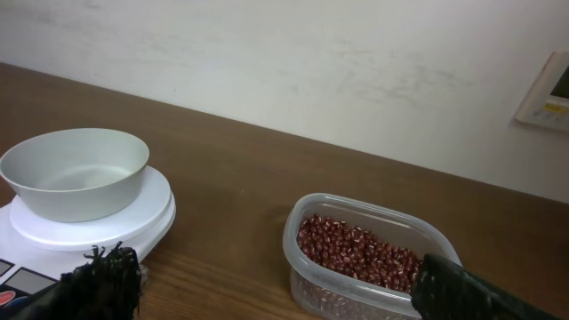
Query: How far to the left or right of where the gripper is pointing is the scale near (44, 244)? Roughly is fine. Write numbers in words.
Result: twenty centimetres to the left
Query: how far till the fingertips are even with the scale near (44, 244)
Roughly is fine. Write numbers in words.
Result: twelve centimetres
